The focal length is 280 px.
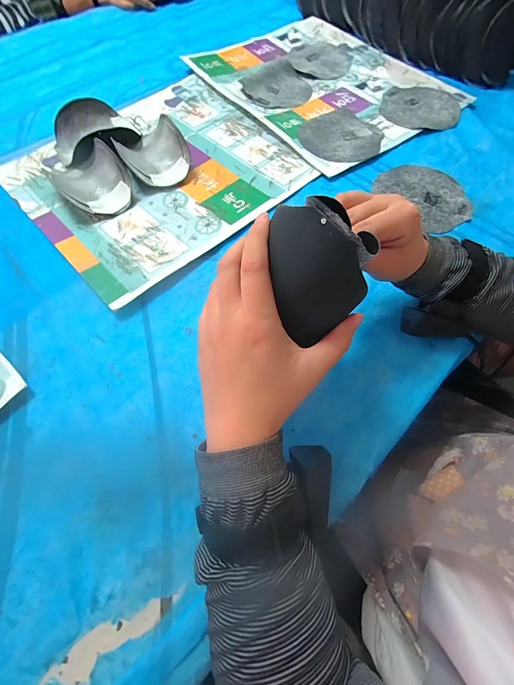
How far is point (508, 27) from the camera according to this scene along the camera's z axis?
21.76 inches

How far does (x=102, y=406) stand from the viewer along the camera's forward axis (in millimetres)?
308

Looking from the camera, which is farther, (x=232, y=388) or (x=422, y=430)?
(x=422, y=430)

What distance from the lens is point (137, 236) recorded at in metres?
0.409

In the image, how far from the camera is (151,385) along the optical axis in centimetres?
32.1

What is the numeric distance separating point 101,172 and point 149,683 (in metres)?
0.594

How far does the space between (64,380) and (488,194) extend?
674mm

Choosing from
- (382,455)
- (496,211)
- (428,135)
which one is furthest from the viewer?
(428,135)

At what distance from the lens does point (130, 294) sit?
354 millimetres

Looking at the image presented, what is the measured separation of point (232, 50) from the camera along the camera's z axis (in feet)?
2.079

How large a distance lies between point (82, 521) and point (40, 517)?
0.040m

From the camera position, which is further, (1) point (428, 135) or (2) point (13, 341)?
(1) point (428, 135)

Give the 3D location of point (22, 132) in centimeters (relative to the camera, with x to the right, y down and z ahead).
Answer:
(-43.2, -38.7, 52.2)

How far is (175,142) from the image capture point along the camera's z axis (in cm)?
45.0

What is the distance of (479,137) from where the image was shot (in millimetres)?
518

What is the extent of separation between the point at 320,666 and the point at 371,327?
0.297 metres

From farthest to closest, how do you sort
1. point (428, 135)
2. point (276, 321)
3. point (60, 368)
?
point (428, 135), point (60, 368), point (276, 321)

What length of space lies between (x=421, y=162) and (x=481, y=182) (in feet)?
0.336

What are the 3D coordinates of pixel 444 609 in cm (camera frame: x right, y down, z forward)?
(13.5, 19.1, 20.4)

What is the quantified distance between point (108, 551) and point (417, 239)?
0.392m

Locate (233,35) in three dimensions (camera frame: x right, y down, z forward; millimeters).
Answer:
(-59, -776, 716)

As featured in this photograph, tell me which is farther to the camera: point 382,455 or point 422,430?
point 422,430

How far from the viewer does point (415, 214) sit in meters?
0.235
